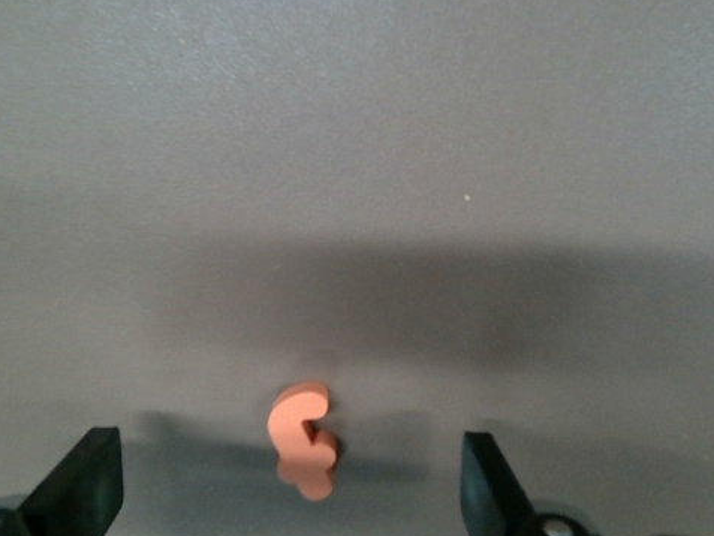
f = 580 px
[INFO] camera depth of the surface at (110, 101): 148 mm
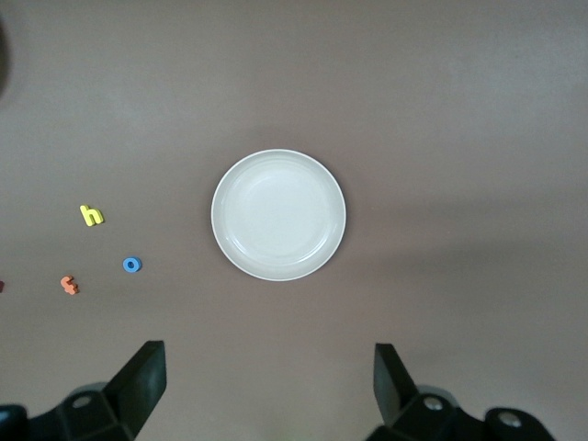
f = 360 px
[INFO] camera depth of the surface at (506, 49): 495 mm
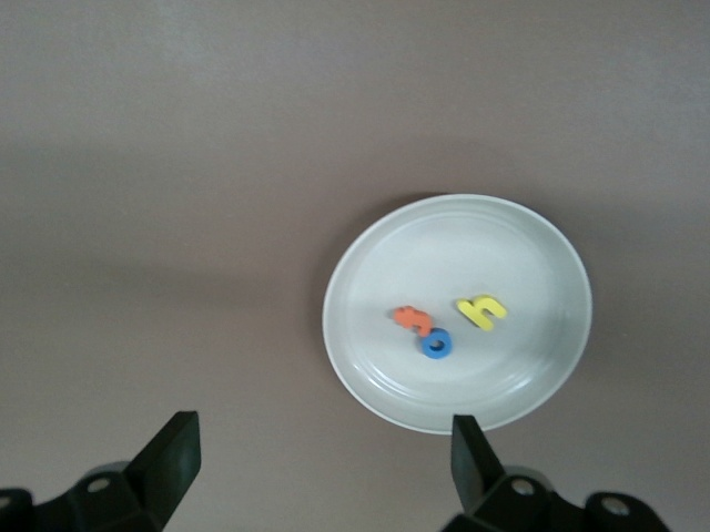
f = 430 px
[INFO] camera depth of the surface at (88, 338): 370 mm
